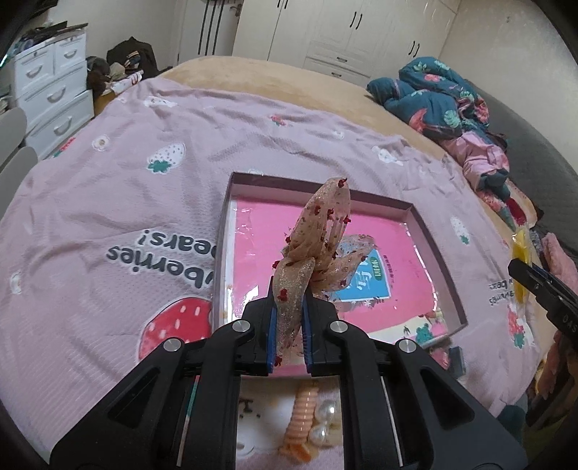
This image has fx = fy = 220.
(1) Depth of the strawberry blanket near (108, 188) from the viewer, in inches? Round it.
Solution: 9 in
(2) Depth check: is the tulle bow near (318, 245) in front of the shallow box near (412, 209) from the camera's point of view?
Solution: yes
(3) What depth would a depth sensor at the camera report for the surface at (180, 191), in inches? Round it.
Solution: 10 in
